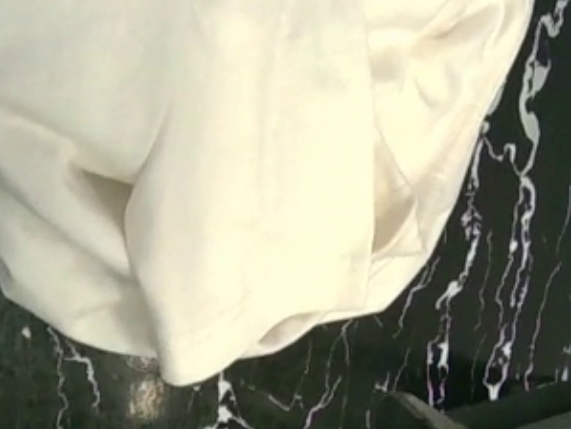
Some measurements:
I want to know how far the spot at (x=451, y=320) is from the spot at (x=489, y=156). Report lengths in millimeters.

96 mm.

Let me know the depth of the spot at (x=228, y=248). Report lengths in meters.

0.250 m.

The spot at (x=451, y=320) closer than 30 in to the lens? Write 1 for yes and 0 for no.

1

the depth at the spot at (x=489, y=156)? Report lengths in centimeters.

43.6 cm.

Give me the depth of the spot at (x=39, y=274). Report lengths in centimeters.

24.7 cm.

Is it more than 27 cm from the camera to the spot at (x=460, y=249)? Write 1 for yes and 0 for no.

1

